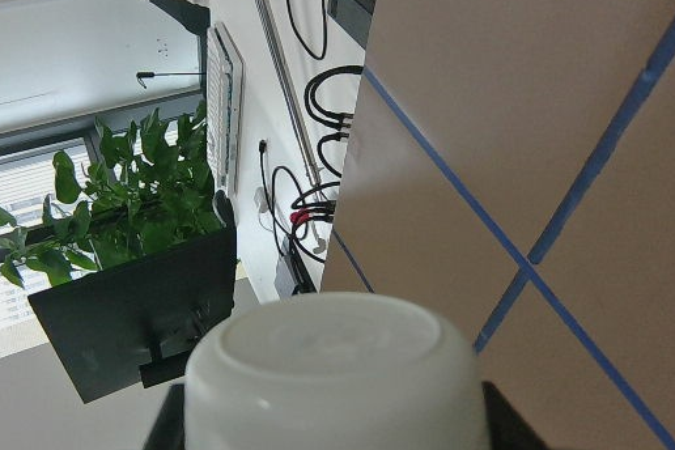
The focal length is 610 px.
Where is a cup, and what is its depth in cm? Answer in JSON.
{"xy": [327, 398], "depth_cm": 9.8}
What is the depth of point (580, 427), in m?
0.42
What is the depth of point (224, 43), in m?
1.17
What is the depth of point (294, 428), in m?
0.10
